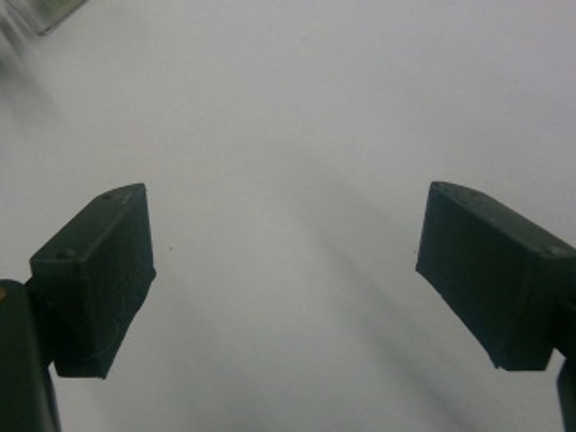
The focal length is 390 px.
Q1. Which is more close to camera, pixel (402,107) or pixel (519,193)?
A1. That's pixel (519,193).

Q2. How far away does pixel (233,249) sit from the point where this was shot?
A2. Estimated at 0.183 m.

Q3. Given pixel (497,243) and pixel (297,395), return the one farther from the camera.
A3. It would be pixel (297,395).

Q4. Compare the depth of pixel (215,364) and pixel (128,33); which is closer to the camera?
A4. That would be pixel (215,364).

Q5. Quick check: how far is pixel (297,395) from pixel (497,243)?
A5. Estimated: 0.103 m.

